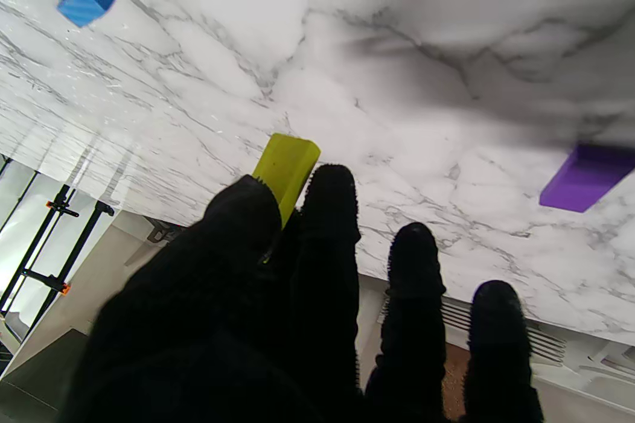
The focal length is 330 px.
How big is the small purple block near (597, 165) along its longest side? (in cm)
4.0 cm
Where along the depth axis is the small purple block near (597, 165), counting from the camera? (in cm)
12.6 cm
